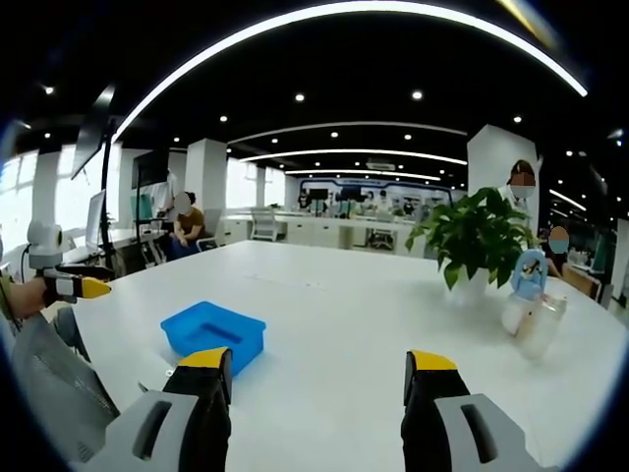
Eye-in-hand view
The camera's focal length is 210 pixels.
### The point at (x=444, y=344) is how far from the point at (x=329, y=122) in m? Number only.
4.06

### the point at (x=329, y=122) vs the point at (x=370, y=193), which is further away
point at (x=370, y=193)

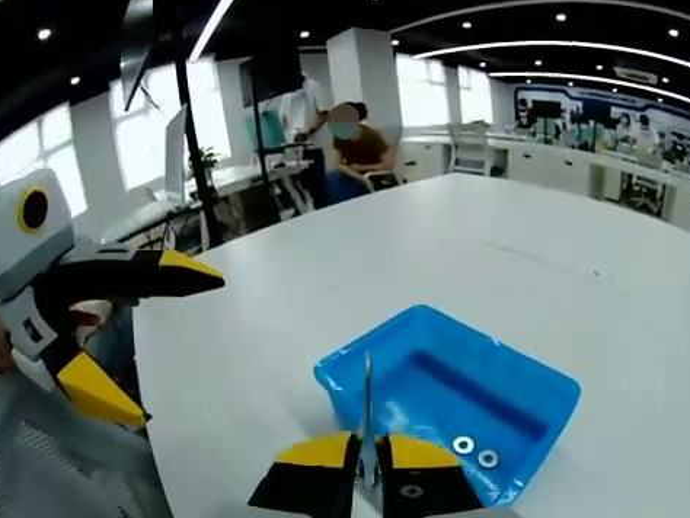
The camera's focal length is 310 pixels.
### The point at (x=583, y=485) is how far from the point at (x=207, y=160) in m? Number only.
3.23

### the point at (x=223, y=211) vs the point at (x=583, y=485), which is further away
point at (x=223, y=211)

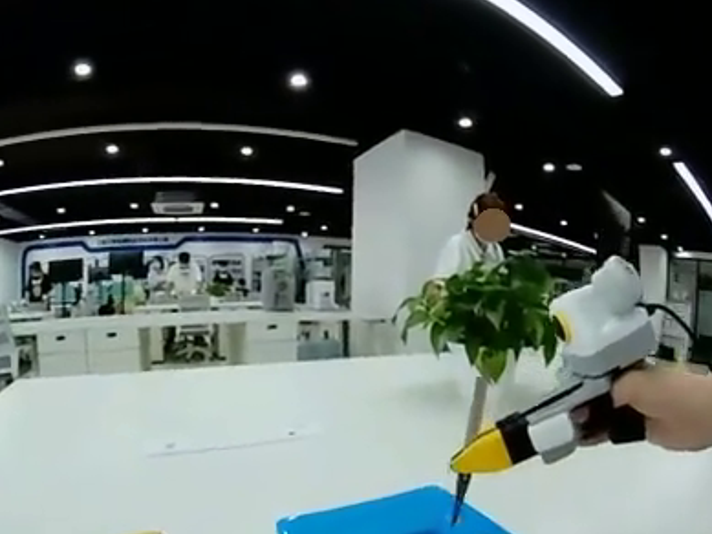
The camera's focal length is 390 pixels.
### The point at (x=308, y=406) is how far from the point at (x=167, y=262) in m? Number only.
5.02

### the point at (x=107, y=470) vs the point at (x=94, y=149), which is further away
point at (x=94, y=149)

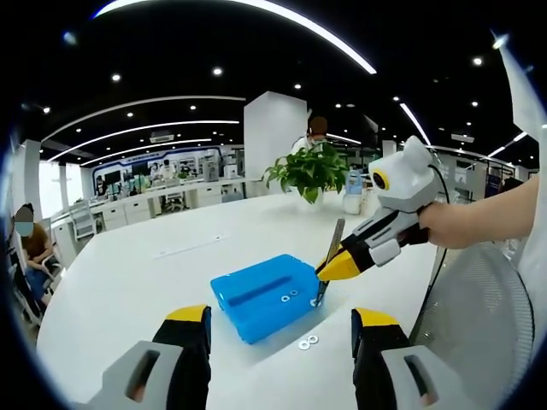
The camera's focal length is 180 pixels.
### The point at (x=237, y=227) is how far from the point at (x=216, y=285) in m? Number only.
0.43

### the point at (x=427, y=212) vs the point at (x=194, y=196), which is further away
point at (x=194, y=196)

